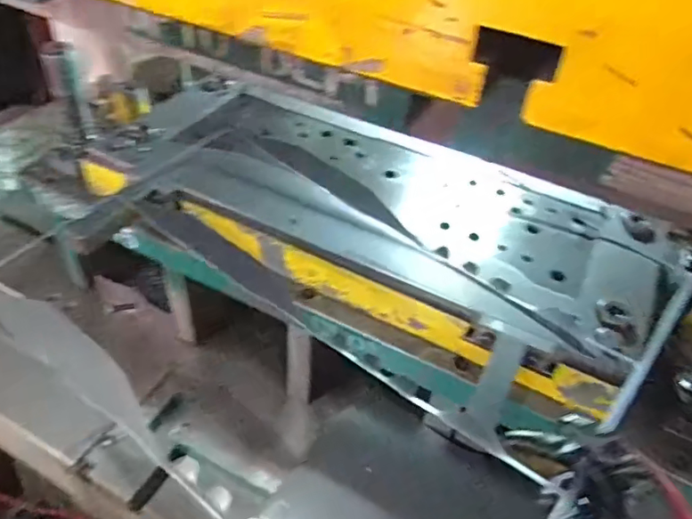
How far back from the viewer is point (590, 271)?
2.160 feet

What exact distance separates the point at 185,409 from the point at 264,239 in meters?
0.30

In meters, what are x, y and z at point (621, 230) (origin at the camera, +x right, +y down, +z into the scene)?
(0.341, -0.036, 0.709)

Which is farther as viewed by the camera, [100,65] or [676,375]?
[100,65]

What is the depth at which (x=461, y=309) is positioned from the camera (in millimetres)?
615

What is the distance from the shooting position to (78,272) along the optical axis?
3.120ft

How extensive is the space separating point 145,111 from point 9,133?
1.636 ft

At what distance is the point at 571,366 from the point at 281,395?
16.93 inches

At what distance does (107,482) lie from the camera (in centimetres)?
75.2

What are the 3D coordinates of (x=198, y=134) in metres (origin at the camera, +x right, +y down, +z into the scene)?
(-0.210, -0.177, 0.803)

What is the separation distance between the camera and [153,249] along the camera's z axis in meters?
0.80

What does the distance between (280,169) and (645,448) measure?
0.54 metres

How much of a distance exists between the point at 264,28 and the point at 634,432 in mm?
564

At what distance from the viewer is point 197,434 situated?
781mm

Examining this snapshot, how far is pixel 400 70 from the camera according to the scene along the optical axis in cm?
27.9

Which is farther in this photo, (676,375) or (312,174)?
(312,174)

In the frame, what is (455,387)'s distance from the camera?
2.049ft

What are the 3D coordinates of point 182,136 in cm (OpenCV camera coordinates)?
(-23.4, -17.5, 80.5)

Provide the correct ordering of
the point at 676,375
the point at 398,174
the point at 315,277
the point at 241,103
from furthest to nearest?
the point at 241,103
the point at 398,174
the point at 315,277
the point at 676,375

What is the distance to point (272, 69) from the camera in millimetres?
387

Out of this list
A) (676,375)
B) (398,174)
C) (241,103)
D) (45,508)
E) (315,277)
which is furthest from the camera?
(45,508)

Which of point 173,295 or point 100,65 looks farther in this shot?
point 100,65

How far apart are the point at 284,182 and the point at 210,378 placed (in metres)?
0.34
